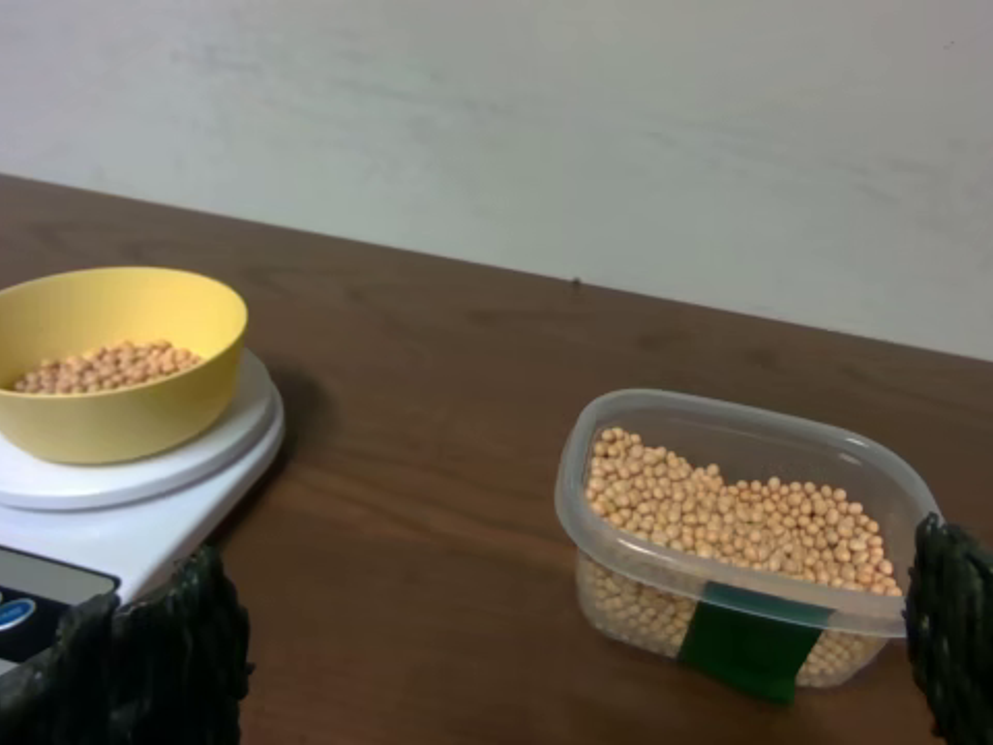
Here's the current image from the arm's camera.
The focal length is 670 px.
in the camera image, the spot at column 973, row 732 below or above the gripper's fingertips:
Below.
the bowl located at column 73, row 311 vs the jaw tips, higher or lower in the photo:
Higher.
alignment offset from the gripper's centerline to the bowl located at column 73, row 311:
Left 25 cm, then down 4 cm.
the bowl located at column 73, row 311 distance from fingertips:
35 cm.
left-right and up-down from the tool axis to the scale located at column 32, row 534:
Left 22 cm, then down 10 cm.
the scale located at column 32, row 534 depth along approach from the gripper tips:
15 cm.
